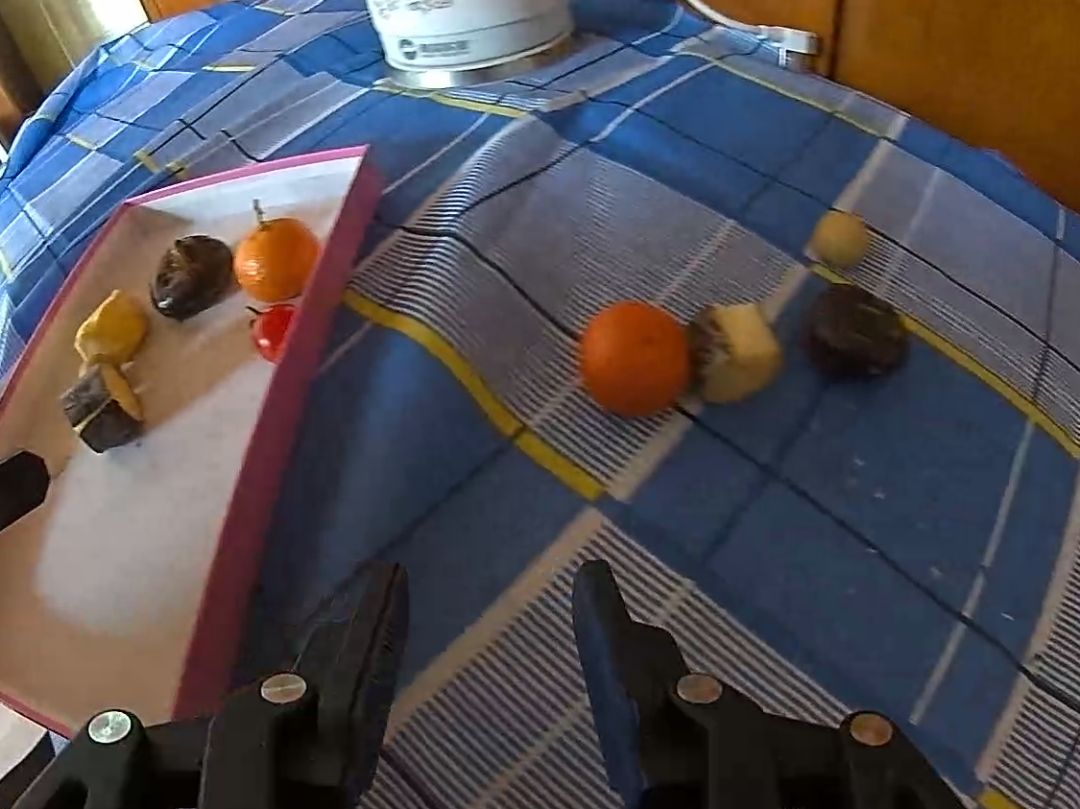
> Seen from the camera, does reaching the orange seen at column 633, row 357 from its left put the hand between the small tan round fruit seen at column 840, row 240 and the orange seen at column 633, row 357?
no
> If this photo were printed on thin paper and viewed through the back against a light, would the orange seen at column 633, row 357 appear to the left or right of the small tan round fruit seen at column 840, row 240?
right
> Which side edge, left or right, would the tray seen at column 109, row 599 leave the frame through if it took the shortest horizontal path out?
left
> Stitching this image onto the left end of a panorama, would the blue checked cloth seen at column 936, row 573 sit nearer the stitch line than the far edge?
yes
